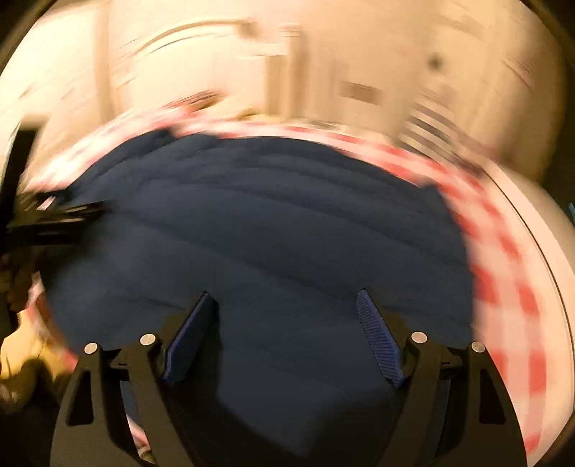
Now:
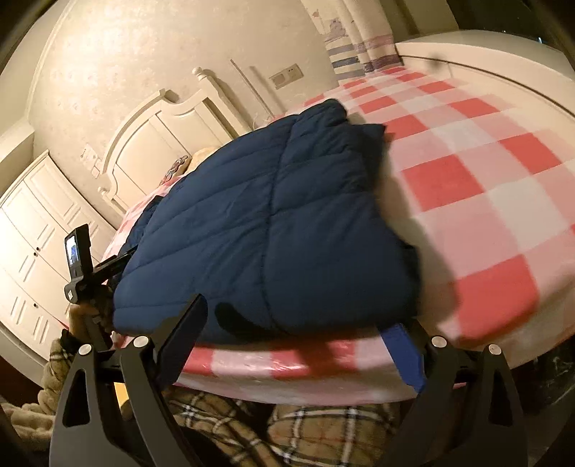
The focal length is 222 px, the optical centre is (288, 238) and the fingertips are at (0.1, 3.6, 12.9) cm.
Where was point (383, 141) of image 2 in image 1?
[473, 295]
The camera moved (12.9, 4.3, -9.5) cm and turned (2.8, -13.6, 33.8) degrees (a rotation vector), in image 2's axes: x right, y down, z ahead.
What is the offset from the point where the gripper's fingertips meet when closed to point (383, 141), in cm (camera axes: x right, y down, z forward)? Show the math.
Match in image 1: (473, 295)
Lens distortion: too large to triangulate
Depth ≈ 20.4 cm
Right of the camera ≈ 10.1 cm
Down from the camera ≈ -10.3 cm
Offset = (right, down, depth) - fingertips = (10.1, -10.3, 20.4) - (0.1, 3.6, 12.9) = (10.0, -13.9, 7.5) cm
Between the fingers? no
